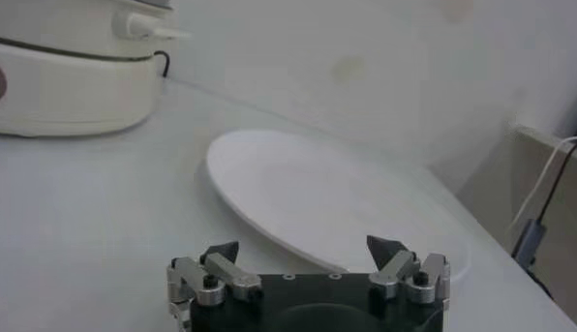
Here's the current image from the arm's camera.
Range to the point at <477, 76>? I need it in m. Its depth is about 0.660 m.
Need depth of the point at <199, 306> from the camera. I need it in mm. Its depth is about 140 mm.
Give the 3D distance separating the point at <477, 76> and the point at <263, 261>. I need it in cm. I'd say 63.3 cm.
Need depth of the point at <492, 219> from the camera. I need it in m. Close to 0.761 m.
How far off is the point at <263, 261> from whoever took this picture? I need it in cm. Maybe 26.1 cm.
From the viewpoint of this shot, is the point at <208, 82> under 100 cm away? Yep
